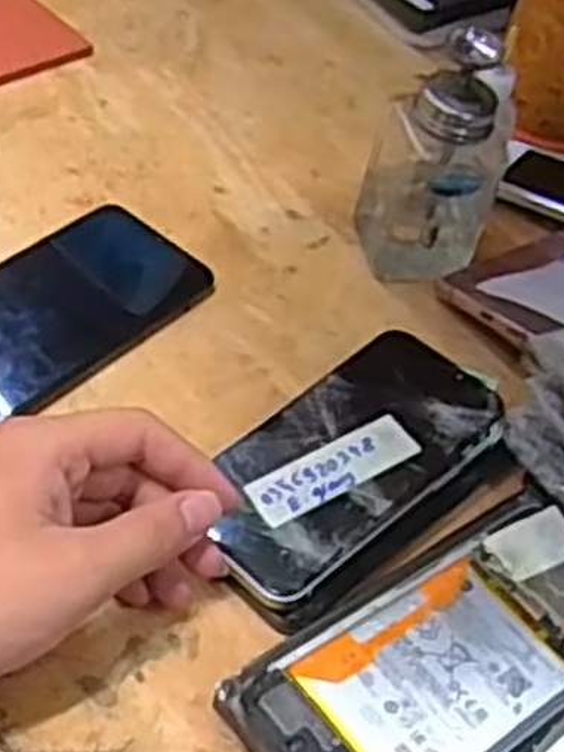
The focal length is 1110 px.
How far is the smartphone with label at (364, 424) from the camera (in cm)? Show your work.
Opposite edges: (230, 573), (473, 374)
Actual size ≈ 13.2 cm
Apparent size = √((473 - 230)² + (573 - 374)²) = 314 px
Distance from the camera = focal length · actual size / apparent size = 1110 · 13.2 / 314 = 46.7 cm
